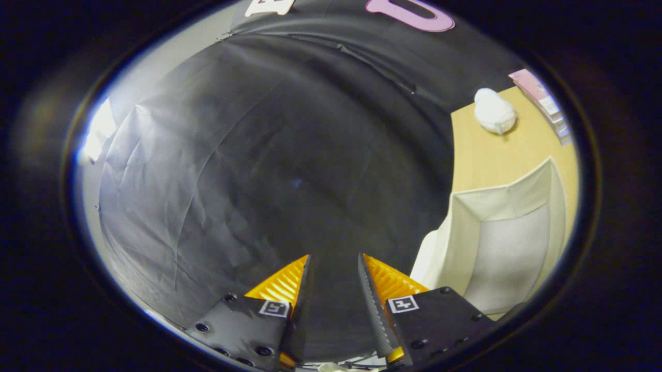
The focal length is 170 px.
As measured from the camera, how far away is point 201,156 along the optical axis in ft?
1.024

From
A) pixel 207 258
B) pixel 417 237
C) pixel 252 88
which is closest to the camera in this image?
pixel 207 258

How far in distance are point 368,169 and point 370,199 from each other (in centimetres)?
9.5

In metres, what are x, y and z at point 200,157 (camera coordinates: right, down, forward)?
(-0.331, -0.098, 0.311)

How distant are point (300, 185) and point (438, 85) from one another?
2.397 feet

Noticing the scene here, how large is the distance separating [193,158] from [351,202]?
17.13 inches

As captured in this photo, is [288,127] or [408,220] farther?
[408,220]

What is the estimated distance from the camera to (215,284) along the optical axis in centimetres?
29.6

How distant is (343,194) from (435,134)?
50.5 centimetres

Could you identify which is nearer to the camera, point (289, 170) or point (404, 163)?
point (289, 170)

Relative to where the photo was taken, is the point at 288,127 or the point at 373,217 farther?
the point at 373,217

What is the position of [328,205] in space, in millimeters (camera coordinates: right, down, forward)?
(-19, 37, 417)

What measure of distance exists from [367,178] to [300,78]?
0.421 m

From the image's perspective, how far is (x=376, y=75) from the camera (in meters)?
0.510

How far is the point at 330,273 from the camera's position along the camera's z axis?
15.90 inches

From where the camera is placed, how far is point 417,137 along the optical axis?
541 mm

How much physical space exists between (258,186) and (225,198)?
8.6 centimetres

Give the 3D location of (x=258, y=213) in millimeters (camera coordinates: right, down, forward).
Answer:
(-177, 55, 358)

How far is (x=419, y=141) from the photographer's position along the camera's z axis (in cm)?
54.3

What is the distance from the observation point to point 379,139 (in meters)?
0.473

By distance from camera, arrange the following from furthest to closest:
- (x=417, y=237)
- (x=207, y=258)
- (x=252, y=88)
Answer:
(x=417, y=237) → (x=252, y=88) → (x=207, y=258)

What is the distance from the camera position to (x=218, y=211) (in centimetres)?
32.4

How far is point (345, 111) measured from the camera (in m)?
0.445
